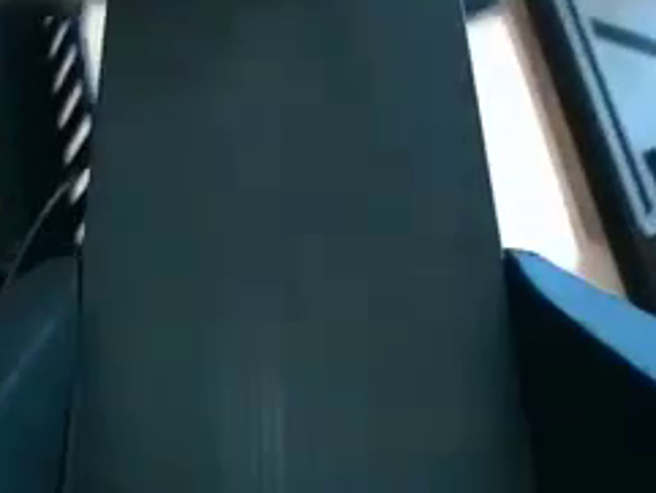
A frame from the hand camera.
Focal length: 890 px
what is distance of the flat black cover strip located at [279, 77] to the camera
10.7 centimeters
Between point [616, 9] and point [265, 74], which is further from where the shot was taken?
Point [616, 9]
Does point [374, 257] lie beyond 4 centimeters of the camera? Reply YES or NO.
YES
